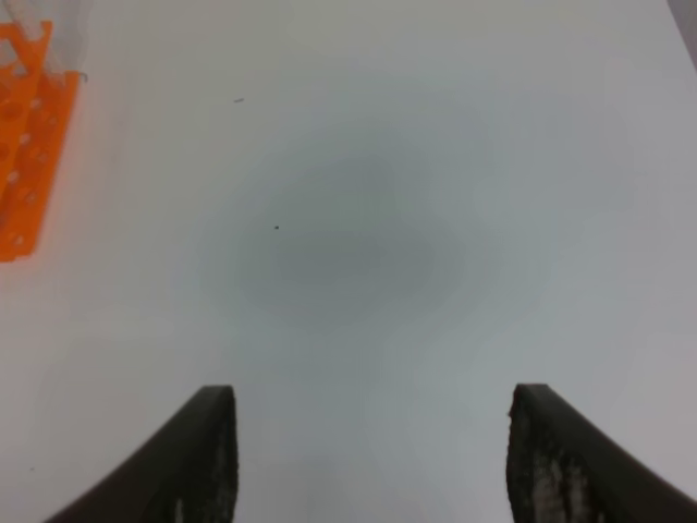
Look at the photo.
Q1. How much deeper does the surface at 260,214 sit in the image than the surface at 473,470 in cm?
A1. roughly 9.1cm

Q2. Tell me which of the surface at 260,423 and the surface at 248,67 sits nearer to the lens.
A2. the surface at 260,423

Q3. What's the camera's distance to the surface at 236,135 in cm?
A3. roughly 48.4cm

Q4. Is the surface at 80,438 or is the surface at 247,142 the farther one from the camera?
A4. the surface at 247,142

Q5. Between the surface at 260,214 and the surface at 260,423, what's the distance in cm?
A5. roughly 14.5cm

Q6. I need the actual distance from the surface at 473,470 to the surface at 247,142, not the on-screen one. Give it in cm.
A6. roughly 27.3cm

